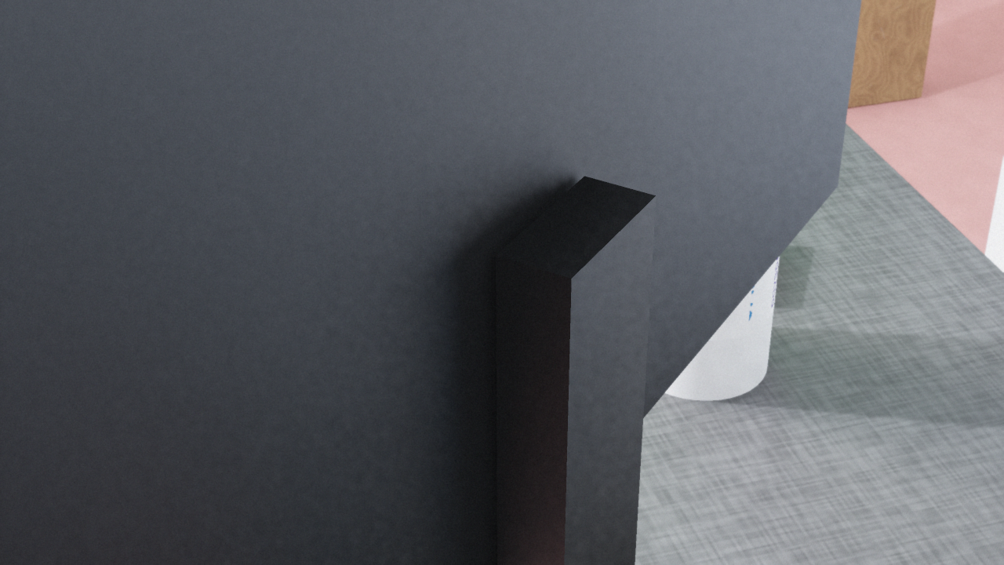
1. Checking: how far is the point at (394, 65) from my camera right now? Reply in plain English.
I'd say 15.4 in.
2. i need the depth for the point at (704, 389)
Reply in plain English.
Maybe 34.1 in.
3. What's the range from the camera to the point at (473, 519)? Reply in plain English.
That's 19.9 in.
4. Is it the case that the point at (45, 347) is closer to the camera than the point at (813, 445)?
Yes.
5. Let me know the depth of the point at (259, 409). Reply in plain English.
It's 15.0 in away.
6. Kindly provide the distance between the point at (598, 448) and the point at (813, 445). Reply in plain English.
approx 13.9 in
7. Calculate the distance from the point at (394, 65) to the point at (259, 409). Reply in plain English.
3.5 in
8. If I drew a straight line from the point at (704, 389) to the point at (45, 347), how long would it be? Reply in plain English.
23.4 in
